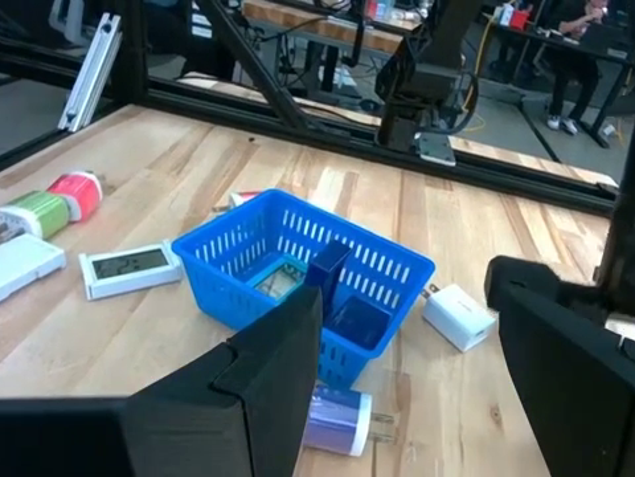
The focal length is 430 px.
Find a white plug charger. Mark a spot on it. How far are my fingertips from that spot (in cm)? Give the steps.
Where the fingertips would meet: at (420, 308), depth ~ 10.9 cm
White plug charger: at (455, 316), depth ~ 33.5 cm
Forward = object depth - fingertip depth = 33.5 - 10.9 = 22.6 cm
Right of the fingertips ~ 4.9 cm
Down from the fingertips ~ 4.5 cm
Straight-line distance = sqrt(forward**2 + right**2 + down**2) = sqrt(22.6**2 + 4.9**2 + 4.5**2) = 23.6 cm
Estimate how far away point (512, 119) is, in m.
3.812
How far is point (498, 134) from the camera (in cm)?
337.1
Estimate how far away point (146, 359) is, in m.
0.268
